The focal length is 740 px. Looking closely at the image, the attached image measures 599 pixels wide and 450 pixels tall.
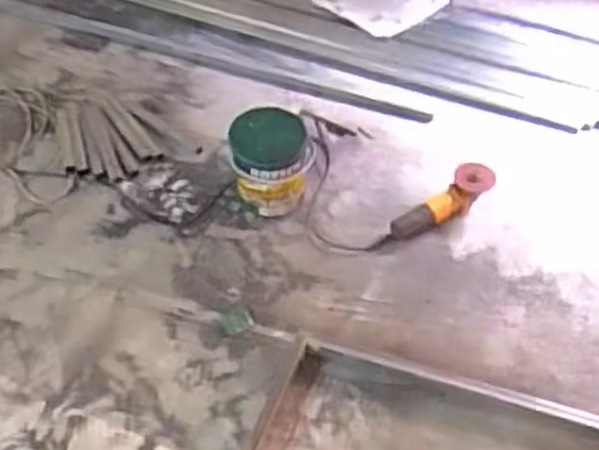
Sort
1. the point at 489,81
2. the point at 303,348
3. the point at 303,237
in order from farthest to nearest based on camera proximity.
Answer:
the point at 489,81, the point at 303,237, the point at 303,348

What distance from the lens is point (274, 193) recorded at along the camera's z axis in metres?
1.661

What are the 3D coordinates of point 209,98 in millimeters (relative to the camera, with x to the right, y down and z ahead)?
(-221, -319, 1972)

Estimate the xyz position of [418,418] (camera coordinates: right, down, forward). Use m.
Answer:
(0.230, 0.376, 1.413)

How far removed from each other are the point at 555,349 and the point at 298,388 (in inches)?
21.34

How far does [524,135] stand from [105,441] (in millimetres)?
1191

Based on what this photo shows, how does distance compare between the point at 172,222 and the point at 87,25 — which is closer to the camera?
the point at 172,222

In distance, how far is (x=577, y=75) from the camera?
1.935m

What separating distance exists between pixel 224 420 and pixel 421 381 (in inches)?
15.38

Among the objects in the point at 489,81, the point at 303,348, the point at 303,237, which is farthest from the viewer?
the point at 489,81

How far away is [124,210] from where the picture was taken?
1.736m

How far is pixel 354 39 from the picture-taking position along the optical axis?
2.036m

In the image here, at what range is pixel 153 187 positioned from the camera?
176.9 centimetres

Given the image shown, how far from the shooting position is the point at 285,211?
170.4cm

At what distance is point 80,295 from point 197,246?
0.258m

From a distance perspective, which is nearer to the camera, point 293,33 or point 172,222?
point 172,222

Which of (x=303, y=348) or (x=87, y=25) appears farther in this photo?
(x=87, y=25)

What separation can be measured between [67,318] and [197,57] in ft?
2.653

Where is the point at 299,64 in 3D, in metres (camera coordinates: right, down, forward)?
(0.005, -0.428, 2.045)

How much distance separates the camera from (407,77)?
1.974 metres

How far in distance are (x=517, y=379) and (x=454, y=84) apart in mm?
840

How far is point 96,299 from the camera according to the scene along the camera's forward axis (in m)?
1.602

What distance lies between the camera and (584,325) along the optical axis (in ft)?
4.977
